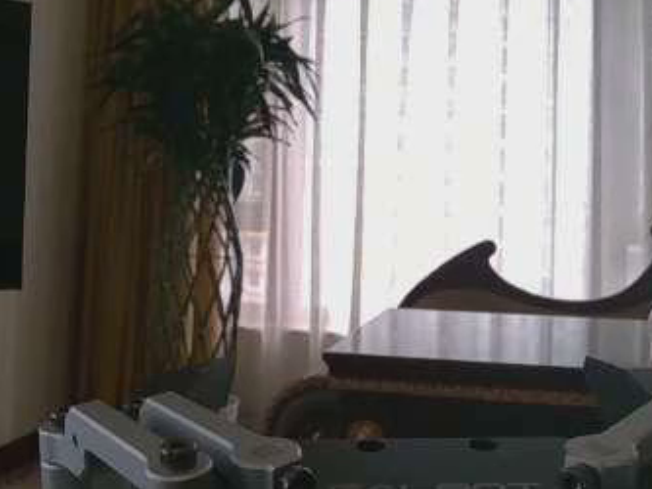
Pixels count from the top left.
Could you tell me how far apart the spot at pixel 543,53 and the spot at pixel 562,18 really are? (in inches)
It comes to 6.3 inches.
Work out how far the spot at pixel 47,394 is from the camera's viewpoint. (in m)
It's about 3.165 metres away.
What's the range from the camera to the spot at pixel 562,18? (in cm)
Around 298.7 centimetres.
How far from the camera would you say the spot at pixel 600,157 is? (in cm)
The spot at pixel 600,157 sits about 297.2 centimetres away.
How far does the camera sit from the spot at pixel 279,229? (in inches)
129.9 inches.
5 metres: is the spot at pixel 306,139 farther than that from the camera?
No.
